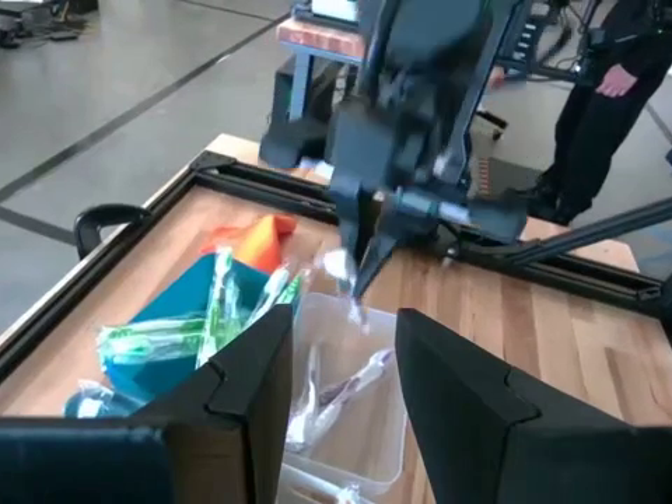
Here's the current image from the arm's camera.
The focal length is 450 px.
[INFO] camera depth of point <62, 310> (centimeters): 48.8
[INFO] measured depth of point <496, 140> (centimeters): 313.8
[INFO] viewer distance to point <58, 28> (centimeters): 343.1
